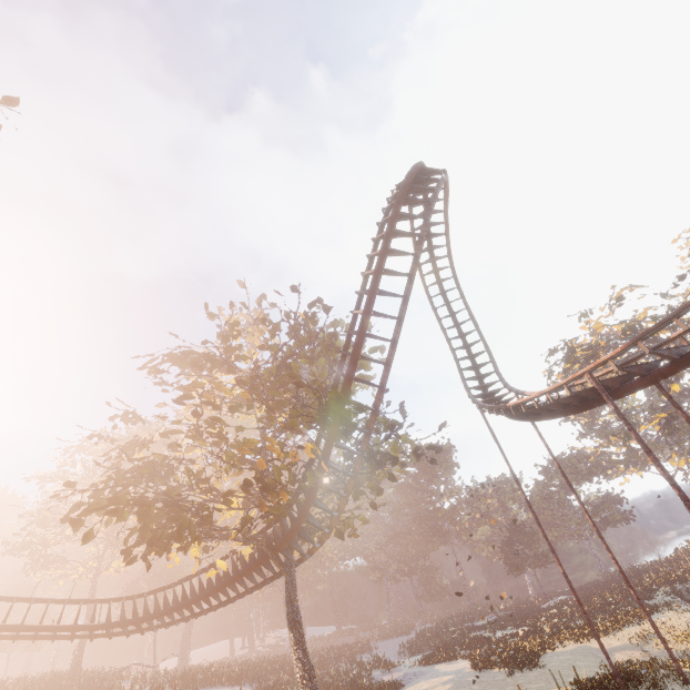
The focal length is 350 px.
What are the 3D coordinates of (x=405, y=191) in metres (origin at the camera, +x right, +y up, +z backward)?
(2.55, 6.53, -15.10)

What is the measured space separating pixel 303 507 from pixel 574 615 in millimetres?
28568

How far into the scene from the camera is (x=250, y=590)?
18.3m

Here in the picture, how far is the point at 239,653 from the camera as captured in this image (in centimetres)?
7435

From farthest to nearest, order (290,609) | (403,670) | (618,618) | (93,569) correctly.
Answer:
(93,569) → (403,670) → (618,618) → (290,609)

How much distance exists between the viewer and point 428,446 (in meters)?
20.7

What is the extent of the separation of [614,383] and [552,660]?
18651 mm

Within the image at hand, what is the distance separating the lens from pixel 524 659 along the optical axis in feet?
63.3

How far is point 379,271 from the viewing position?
13967mm

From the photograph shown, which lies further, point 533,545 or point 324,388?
point 533,545

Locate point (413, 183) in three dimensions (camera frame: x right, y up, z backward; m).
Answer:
(3.11, 7.39, -16.28)

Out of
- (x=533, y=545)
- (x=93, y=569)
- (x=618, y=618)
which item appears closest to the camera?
(x=618, y=618)

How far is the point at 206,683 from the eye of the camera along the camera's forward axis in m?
29.7

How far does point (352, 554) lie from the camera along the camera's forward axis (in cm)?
7903

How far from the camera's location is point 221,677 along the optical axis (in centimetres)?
3163

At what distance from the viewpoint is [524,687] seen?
16.8 metres

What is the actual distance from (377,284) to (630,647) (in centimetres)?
2421

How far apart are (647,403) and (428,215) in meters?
68.9

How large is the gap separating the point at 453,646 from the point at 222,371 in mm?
30717

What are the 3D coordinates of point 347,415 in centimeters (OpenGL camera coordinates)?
(9, -262, -1320)

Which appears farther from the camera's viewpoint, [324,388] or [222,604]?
[222,604]

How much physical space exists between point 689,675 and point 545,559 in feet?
131

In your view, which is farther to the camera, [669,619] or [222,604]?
[669,619]
